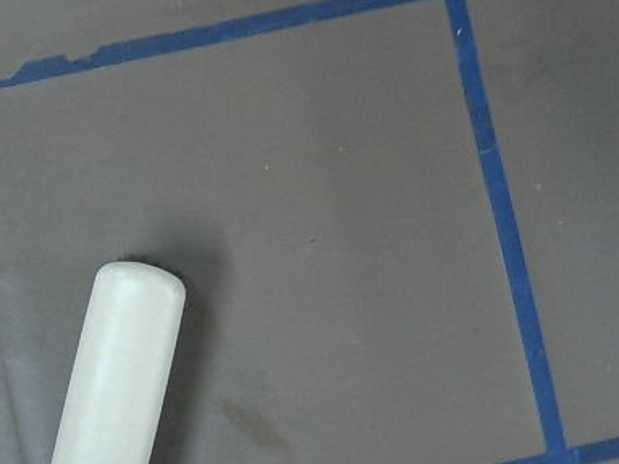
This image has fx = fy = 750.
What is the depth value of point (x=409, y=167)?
The depth is 35.9 centimeters.

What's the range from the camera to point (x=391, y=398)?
Roughly 34.7 centimeters from the viewpoint.

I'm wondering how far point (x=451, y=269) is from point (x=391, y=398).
My estimate is 6.6 centimeters.

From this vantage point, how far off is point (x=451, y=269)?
It's 35.6 centimeters away.

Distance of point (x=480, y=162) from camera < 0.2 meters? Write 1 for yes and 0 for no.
0

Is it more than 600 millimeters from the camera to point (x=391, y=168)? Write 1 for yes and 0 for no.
0

